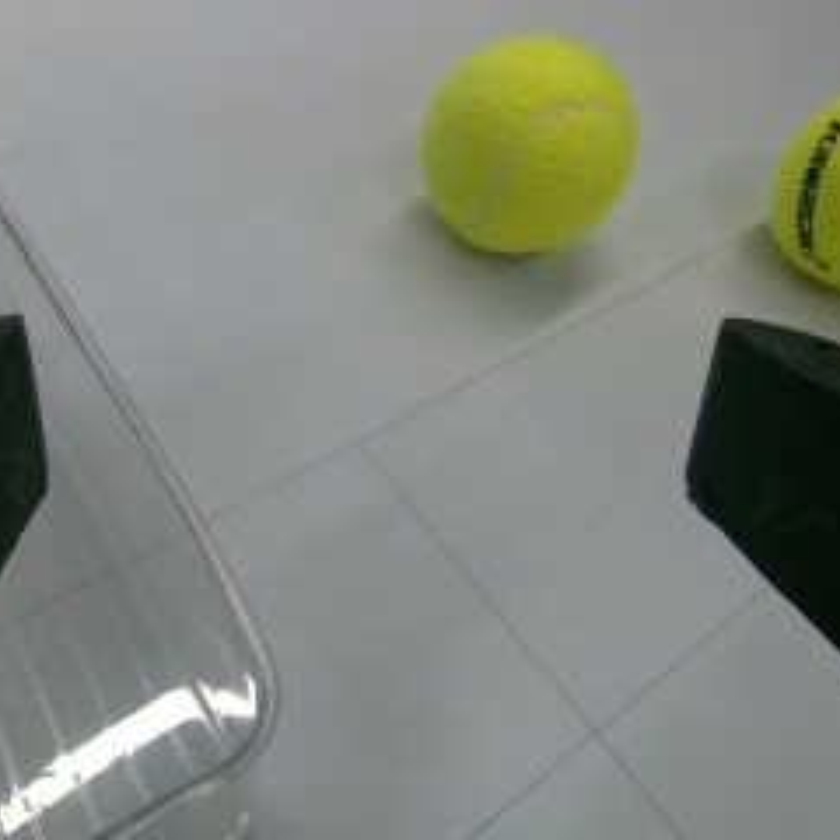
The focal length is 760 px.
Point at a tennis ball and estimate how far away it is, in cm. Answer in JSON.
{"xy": [533, 124], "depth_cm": 21.2}
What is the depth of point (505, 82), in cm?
21.5
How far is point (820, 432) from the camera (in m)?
0.076
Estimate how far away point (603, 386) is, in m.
0.228
